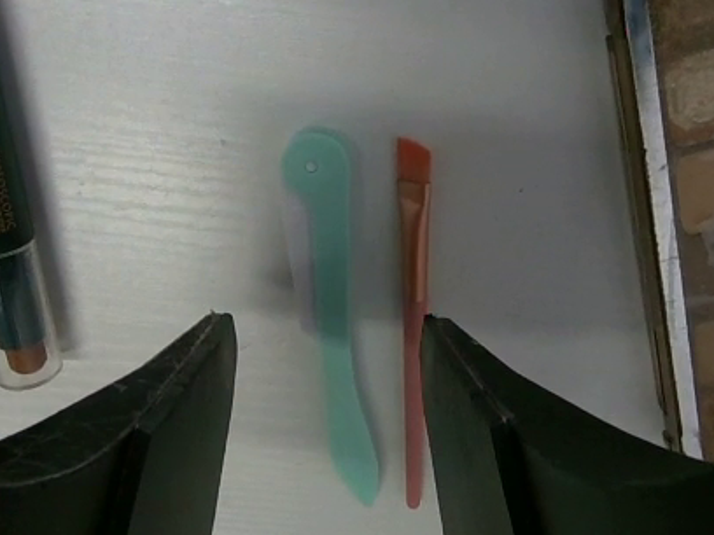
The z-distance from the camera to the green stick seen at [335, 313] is 6.8 inches.
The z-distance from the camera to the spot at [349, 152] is 6.0 inches.
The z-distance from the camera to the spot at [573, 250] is 6.4 inches.
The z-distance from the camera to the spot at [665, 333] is 6.4 inches.
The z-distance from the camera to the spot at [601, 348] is 6.9 inches.
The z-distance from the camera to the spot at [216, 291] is 6.7 inches.
